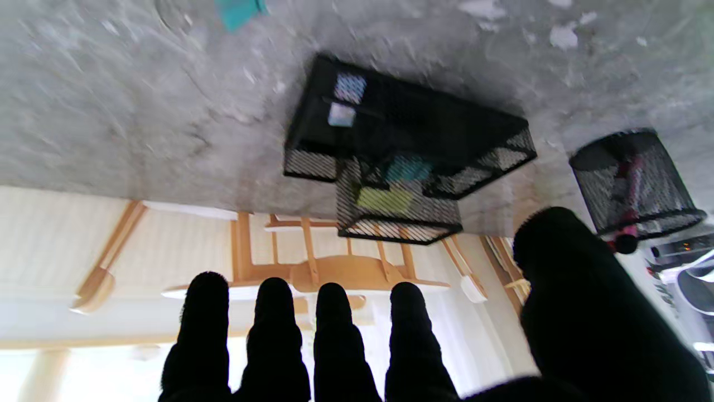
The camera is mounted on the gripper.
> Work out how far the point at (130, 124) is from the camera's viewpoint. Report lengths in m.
0.264 m
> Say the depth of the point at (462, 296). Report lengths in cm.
51.6 cm
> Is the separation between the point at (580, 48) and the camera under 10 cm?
no
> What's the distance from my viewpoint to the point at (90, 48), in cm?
19.5 cm
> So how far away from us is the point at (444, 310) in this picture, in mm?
481 mm
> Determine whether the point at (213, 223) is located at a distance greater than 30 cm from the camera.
yes
